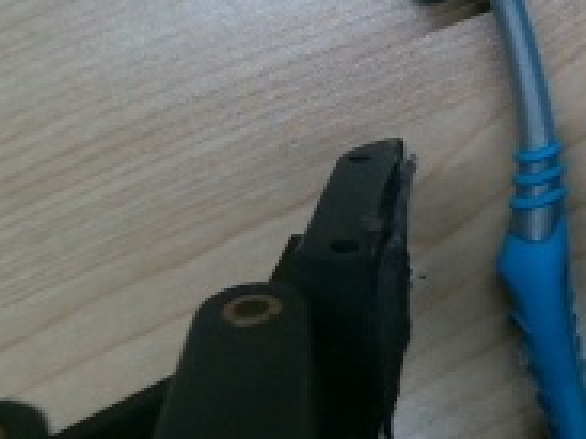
The toothbrush at [529, 193] is at a depth of 10.2 centimetres.
The camera sees the table at [59, 14] at a depth of 13.3 centimetres.
Given pixel [360, 116] and pixel [62, 414], the farther one from the lens is pixel [62, 414].
The image puts pixel [27, 30] at a depth of 13.5 centimetres.
The estimated depth of pixel [27, 219] from the camera is 13.9 centimetres.
Measured in 3D, the distance from the table at [59, 14] to pixel [27, 30] is 0.7 centimetres.
